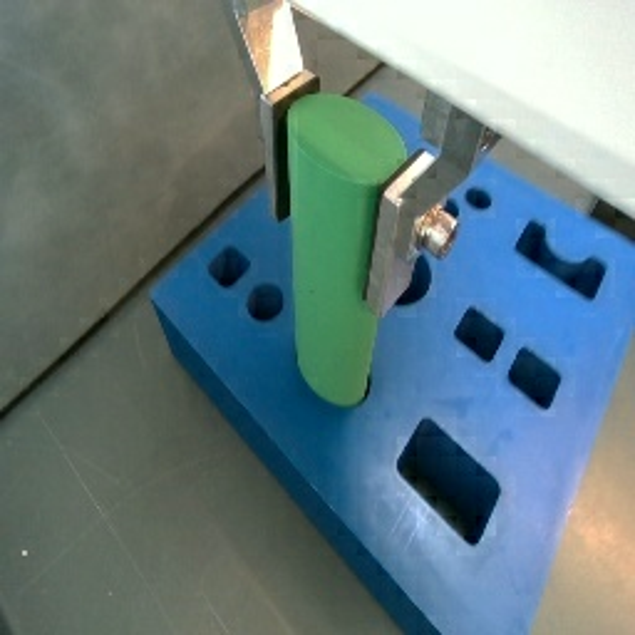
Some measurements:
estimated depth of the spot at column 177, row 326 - 0.230 metres
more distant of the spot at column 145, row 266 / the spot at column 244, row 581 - the spot at column 145, row 266
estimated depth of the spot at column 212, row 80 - 0.337 metres
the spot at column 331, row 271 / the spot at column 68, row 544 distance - 0.201 metres
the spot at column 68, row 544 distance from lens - 0.222 metres
